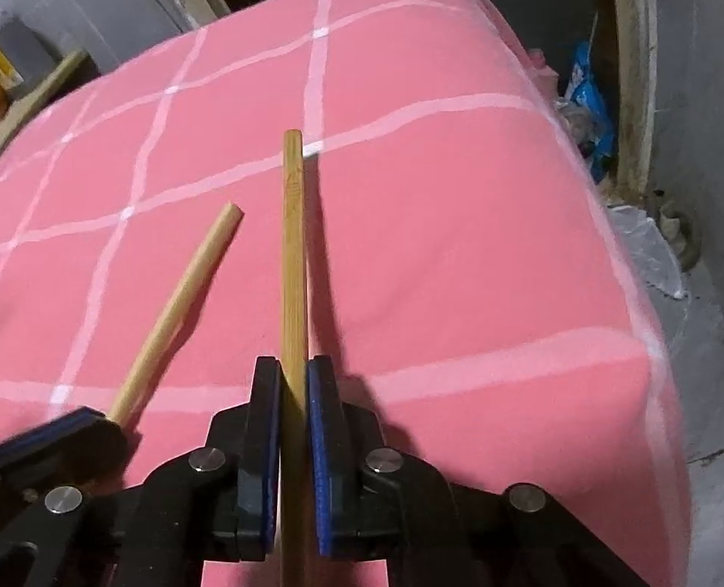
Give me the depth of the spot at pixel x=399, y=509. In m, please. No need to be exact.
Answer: 0.08
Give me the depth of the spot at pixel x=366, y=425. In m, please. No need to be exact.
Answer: 0.10
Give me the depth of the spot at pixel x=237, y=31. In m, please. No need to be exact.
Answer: 0.29
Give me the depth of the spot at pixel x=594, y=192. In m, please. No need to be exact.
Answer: 0.14
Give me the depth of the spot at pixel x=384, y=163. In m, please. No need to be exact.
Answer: 0.17
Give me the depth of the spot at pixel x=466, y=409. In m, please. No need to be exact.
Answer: 0.11
